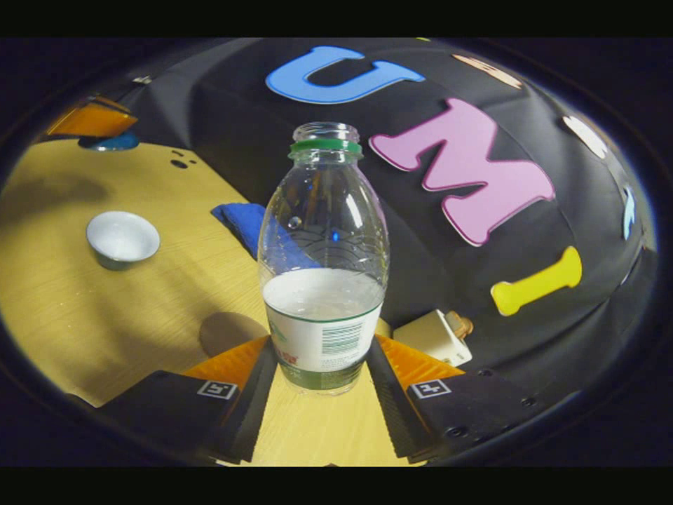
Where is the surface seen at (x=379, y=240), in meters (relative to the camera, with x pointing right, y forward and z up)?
(0.020, 0.097, 0.006)

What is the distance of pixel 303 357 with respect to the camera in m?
0.102

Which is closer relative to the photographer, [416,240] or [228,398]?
[228,398]

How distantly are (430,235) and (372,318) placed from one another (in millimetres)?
445

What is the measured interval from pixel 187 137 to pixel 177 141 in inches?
1.64

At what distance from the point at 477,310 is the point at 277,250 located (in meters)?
0.663

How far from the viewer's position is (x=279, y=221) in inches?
3.55

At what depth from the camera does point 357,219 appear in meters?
0.089

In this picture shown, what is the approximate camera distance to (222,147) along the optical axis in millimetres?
488

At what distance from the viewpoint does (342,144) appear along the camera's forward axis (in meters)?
0.087

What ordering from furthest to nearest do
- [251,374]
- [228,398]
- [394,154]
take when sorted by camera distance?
[394,154] → [251,374] → [228,398]

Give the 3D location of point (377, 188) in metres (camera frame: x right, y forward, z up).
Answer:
(0.097, 0.469, 0.171)

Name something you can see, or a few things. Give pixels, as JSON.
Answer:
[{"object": "white teacup", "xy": [123, 238]}, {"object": "clear plastic bottle", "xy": [324, 259]}]

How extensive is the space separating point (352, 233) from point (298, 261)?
0.026 metres

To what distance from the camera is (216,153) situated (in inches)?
19.50

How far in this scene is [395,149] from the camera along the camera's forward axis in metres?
0.411

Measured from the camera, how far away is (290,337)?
99 millimetres

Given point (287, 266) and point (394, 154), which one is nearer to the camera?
point (287, 266)
